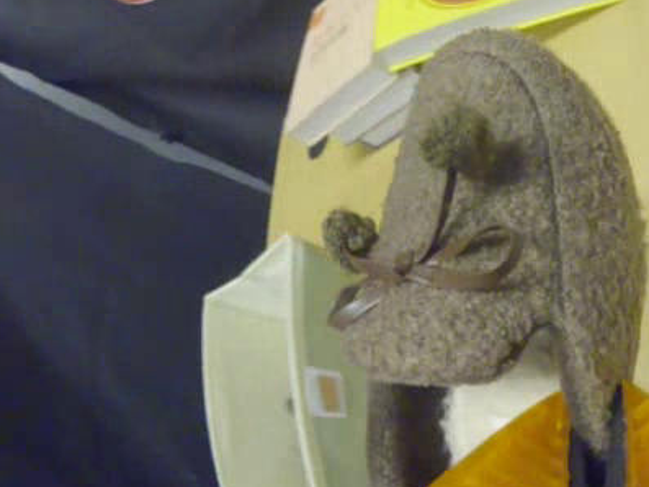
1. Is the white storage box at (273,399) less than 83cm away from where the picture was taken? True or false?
True.
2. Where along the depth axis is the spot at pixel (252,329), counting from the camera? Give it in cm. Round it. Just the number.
56
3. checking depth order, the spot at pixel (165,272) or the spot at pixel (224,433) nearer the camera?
spot at pixel (224,433)
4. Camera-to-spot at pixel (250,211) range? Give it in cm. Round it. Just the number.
127
